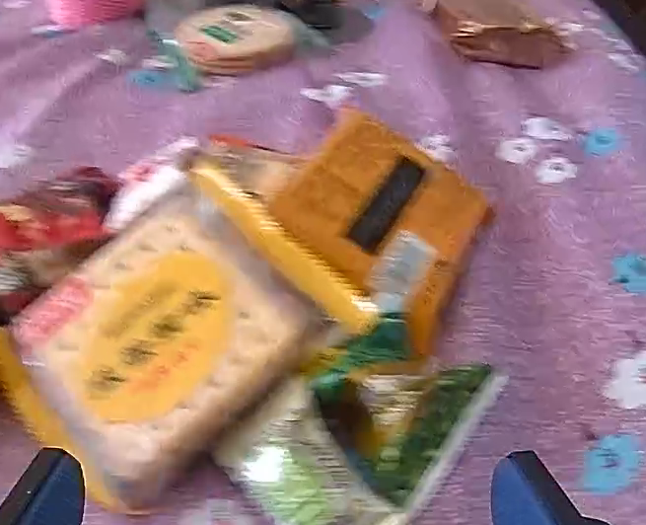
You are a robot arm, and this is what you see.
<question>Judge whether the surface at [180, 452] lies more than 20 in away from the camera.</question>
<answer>No</answer>
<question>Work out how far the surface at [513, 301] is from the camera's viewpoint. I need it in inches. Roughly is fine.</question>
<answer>9 in</answer>
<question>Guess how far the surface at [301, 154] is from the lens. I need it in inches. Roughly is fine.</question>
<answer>12 in</answer>
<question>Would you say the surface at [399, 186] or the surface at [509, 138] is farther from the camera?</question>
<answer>The surface at [509, 138]</answer>
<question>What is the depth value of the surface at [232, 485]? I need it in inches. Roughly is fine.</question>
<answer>7 in</answer>
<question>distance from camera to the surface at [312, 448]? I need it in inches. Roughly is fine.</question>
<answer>6 in</answer>
